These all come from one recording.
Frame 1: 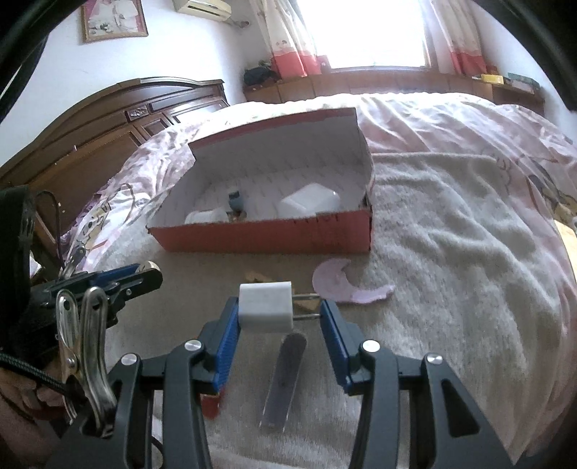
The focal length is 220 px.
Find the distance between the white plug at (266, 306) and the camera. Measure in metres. 0.106 m from the camera.
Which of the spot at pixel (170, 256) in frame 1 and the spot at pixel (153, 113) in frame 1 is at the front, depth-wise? The spot at pixel (170, 256) in frame 1 is the nearer one.
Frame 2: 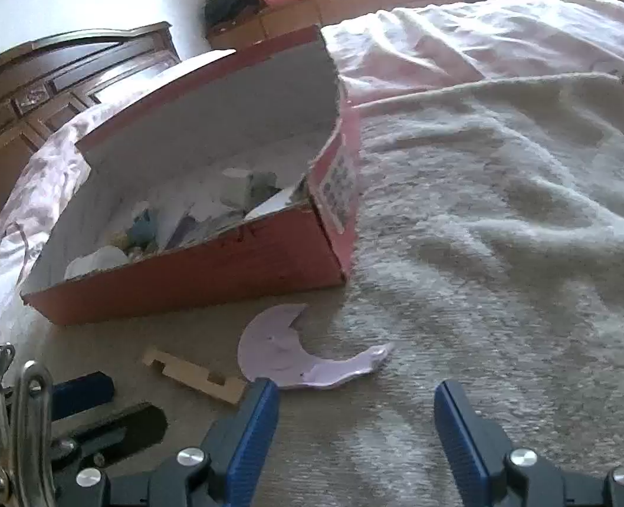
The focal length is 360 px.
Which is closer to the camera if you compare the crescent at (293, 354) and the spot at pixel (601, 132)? That would be the crescent at (293, 354).
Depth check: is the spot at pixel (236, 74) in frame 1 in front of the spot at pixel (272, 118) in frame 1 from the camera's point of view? no
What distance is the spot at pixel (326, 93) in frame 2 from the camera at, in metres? Roughly 0.260 m.
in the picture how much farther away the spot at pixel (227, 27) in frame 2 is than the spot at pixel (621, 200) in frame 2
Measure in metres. Estimated 1.954 m.
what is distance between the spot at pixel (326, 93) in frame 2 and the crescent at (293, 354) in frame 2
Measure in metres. ~0.199 m
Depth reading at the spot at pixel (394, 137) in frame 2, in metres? The spot at pixel (394, 137) in frame 2 sits about 0.244 m away.
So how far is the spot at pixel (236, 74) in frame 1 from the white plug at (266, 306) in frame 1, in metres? About 2.683 m.
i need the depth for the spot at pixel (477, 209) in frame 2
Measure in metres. Maybe 0.177 m.
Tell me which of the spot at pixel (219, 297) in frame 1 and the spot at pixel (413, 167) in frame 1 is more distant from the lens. The spot at pixel (413, 167) in frame 1.
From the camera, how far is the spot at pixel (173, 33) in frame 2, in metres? It's 1.792 m away.
